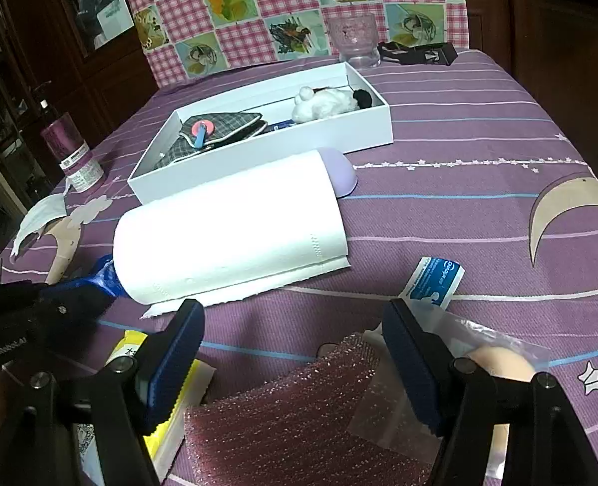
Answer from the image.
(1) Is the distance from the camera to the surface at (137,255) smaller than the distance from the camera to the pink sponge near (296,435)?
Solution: No.
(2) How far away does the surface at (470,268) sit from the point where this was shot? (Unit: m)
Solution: 0.163m.
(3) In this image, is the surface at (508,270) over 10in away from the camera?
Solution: No.
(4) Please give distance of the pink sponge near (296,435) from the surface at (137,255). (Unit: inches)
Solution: 5.2in.
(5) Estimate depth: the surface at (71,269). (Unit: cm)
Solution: 26.6cm.
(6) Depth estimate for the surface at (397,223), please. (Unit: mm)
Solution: 203mm.
